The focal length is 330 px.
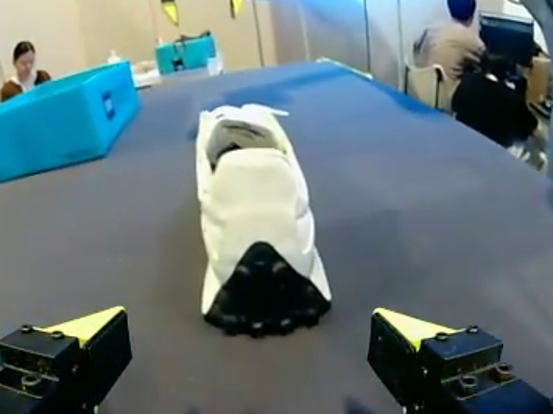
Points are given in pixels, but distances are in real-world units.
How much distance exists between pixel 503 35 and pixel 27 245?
2.805 metres

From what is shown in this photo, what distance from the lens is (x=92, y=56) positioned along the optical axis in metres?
2.277

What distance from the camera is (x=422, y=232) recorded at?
11.43 inches

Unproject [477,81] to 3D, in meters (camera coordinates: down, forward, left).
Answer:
(-0.633, 1.407, -1.068)

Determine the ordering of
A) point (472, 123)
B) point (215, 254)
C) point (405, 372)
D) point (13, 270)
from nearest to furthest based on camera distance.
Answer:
1. point (405, 372)
2. point (215, 254)
3. point (13, 270)
4. point (472, 123)

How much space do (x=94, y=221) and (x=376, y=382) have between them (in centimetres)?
33.9

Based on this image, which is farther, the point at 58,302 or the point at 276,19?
the point at 276,19

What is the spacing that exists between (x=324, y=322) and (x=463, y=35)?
2.181m

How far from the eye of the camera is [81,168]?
494 mm

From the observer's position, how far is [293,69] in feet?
3.427

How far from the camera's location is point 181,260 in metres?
0.285

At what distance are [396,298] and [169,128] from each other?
0.543m

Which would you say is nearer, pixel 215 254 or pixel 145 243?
pixel 215 254

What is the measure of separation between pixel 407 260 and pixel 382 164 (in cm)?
18.3

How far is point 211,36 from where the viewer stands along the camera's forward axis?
1.738m

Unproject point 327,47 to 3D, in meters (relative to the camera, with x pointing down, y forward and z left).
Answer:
(-1.138, 2.156, -0.386)

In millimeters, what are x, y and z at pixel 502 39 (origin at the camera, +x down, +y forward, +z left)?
(-1202, 1797, -1721)

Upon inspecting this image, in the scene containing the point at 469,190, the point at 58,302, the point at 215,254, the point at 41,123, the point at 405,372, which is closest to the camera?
the point at 405,372

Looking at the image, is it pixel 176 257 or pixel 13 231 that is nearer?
pixel 176 257

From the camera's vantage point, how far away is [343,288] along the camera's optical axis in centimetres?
24.5

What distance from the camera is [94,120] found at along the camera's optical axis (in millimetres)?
489

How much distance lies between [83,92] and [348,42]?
2.114m

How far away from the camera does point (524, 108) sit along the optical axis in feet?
4.263
